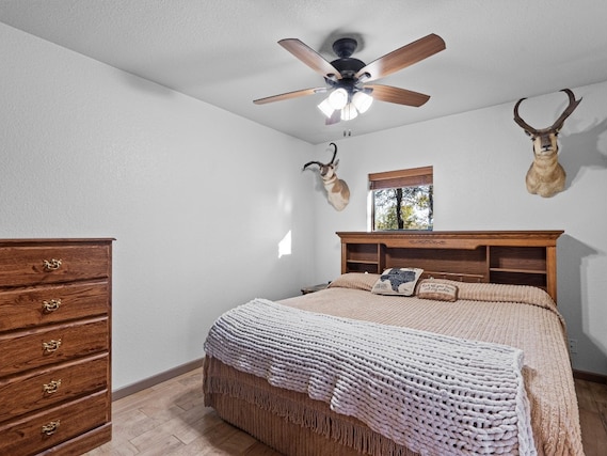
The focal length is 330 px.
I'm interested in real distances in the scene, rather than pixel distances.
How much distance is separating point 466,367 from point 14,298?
224 cm

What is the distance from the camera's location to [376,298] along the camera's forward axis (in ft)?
10.1

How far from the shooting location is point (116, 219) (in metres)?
2.58

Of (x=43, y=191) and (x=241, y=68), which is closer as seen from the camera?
(x=43, y=191)

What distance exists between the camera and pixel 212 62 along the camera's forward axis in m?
2.51

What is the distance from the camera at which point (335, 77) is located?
2.23 meters

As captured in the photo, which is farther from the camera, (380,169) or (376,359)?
(380,169)

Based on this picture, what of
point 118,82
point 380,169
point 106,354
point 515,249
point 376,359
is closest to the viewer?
point 376,359

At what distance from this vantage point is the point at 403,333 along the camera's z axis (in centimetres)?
184

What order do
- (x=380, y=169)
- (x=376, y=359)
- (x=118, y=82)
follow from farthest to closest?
(x=380, y=169)
(x=118, y=82)
(x=376, y=359)

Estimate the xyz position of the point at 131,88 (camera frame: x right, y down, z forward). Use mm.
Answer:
(-1429, -1162, 2665)

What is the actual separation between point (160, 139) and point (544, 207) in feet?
11.9

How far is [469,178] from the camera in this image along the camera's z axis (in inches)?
142

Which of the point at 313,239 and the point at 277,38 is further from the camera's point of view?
the point at 313,239

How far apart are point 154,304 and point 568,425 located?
9.02 ft

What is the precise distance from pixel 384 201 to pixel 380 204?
0.07 metres

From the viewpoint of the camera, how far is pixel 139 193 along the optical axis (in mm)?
2729

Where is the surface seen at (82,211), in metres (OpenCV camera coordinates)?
(-1.65, -0.12, 2.38)

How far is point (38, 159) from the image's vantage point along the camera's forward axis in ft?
7.10

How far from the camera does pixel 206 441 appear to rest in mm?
2028

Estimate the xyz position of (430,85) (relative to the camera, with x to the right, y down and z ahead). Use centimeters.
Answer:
(112, -126, 296)

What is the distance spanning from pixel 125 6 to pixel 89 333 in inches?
77.4

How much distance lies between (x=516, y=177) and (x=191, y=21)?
320 centimetres
